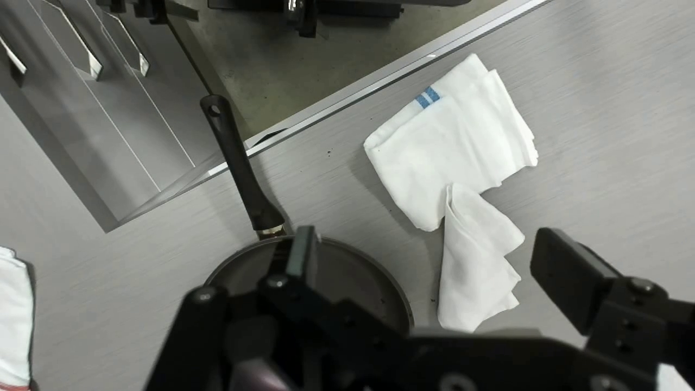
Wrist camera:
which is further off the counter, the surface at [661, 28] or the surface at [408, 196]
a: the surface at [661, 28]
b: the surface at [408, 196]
b

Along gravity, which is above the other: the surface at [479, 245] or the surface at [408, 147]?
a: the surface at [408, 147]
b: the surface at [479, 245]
b

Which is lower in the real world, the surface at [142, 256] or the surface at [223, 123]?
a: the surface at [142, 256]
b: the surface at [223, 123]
a

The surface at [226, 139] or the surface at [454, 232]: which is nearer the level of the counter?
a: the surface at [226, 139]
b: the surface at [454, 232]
b

